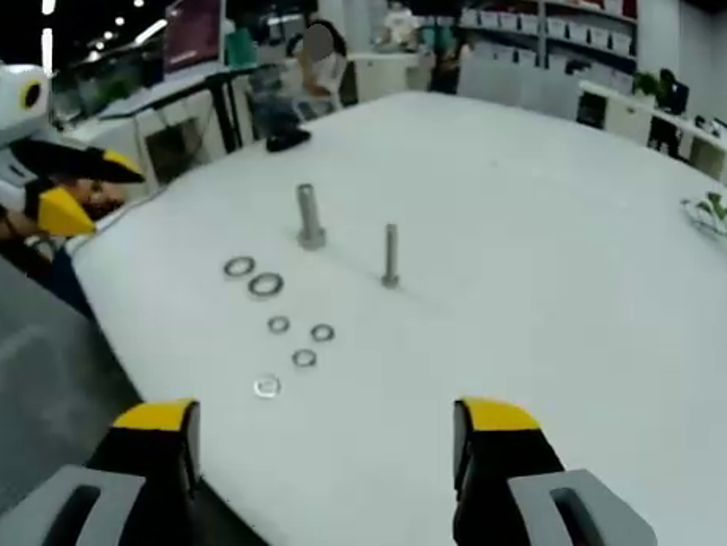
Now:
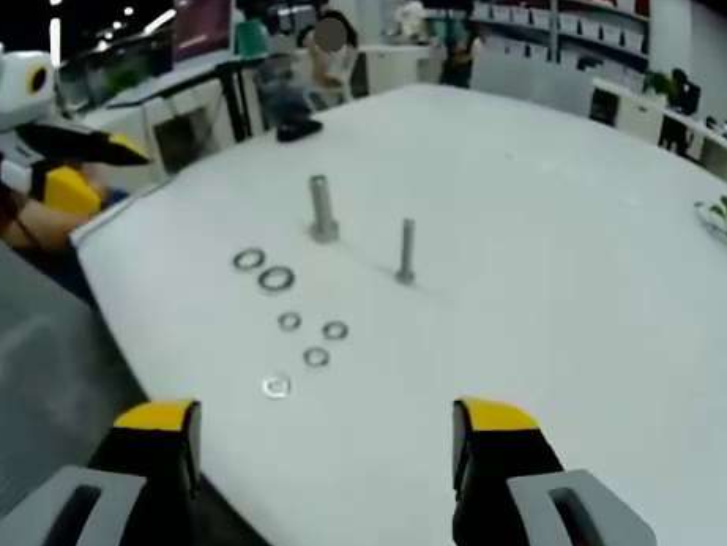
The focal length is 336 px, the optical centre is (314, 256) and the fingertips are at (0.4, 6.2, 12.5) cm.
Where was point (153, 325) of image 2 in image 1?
[148, 333]
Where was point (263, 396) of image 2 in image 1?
[254, 397]
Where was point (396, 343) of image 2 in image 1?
[383, 344]
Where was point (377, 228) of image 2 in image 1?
[365, 234]
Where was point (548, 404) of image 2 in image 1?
[543, 403]
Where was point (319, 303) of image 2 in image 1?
[307, 307]
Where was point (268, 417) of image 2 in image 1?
[261, 419]
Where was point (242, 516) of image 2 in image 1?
[240, 517]
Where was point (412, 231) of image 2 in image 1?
[395, 235]
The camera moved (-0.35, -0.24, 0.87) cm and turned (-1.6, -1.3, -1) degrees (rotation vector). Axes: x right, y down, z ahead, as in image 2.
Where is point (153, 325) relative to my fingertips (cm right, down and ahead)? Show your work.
In image 1: (148, 333)
Lens distortion: too large to triangulate
Estimated depth ≈ 27.9 cm
Right of the camera ≈ -14.8 cm
Down from the camera ≈ 6.4 cm
From the fingertips = (right, down, depth) - fingertips = (-14.8, 6.4, 27.9) - (0.4, 6.2, 12.5) = (-15.2, 0.2, 15.4) cm
Between the fingers? no
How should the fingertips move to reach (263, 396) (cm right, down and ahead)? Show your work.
In image 1: (254, 397)
Lens distortion: too large to triangulate
Estimated depth ≈ 21.4 cm
Right of the camera ≈ -3.5 cm
Down from the camera ≈ 9.6 cm
From the fingertips = (right, down, depth) - fingertips = (-3.5, 9.6, 21.4) - (0.4, 6.2, 12.5) = (-3.9, 3.4, 8.9) cm
Between the fingers? no
